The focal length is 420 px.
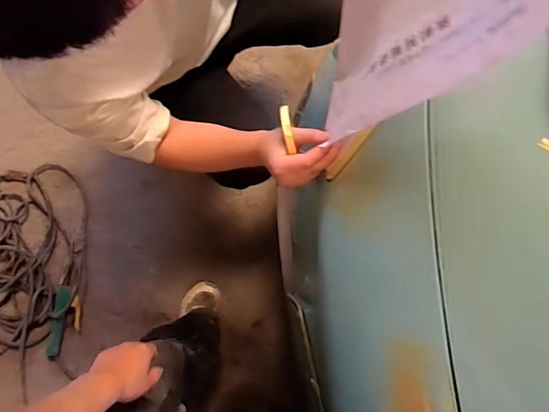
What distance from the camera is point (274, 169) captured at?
62.2 cm

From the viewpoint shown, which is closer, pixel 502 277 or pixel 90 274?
pixel 502 277

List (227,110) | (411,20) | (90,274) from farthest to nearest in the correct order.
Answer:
(90,274) > (227,110) > (411,20)

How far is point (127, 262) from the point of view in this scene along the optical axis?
1.342 m

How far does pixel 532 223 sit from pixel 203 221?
1.007 meters

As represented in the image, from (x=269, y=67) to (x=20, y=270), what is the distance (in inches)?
41.41

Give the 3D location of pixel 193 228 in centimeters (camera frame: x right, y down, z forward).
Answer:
(-27.8, 7.0, 137.0)

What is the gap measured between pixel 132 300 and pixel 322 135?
0.995 meters

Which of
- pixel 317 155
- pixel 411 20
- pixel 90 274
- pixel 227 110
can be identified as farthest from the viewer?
pixel 90 274

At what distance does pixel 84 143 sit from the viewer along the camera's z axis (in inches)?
50.95

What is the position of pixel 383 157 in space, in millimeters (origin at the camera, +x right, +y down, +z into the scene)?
(136, -65, 573)

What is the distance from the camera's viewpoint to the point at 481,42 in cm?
38.8

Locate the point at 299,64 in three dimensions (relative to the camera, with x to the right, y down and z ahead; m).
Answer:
(0.073, -0.476, 1.404)

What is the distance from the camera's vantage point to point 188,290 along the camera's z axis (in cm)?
134.9

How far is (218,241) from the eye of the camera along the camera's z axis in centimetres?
139.3

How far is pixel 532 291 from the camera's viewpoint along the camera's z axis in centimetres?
52.1

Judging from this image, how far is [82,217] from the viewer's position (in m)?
1.318

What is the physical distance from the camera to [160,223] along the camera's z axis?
1357 mm

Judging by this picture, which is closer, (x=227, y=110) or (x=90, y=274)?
(x=227, y=110)

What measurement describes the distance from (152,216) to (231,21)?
2.272 feet

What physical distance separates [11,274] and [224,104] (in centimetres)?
88.8

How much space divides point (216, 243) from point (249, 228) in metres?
0.122

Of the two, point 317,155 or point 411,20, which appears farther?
point 317,155
